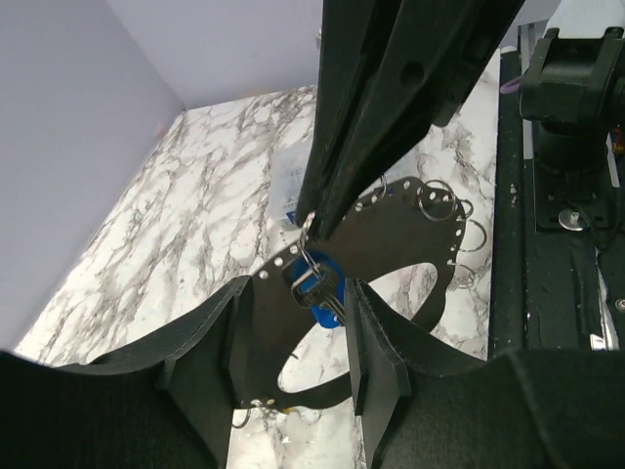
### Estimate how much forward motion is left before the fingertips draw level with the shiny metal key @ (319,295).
1.9 cm

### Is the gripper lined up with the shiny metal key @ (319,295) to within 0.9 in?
nope

